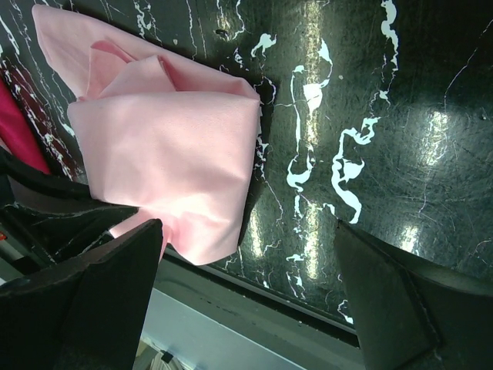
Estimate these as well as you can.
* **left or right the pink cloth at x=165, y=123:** left
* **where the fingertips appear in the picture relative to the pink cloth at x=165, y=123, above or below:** below
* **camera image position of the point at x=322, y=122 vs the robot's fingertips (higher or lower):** higher
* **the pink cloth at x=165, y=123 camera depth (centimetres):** 22.6
